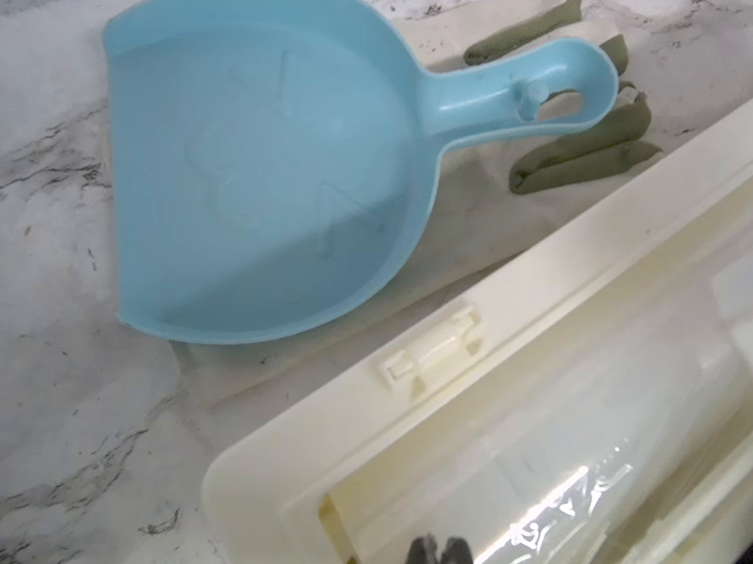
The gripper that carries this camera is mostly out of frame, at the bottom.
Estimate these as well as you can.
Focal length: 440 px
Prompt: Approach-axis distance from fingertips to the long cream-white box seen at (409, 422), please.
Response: 16 millimeters

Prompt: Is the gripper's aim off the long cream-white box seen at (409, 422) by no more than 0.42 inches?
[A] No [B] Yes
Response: A

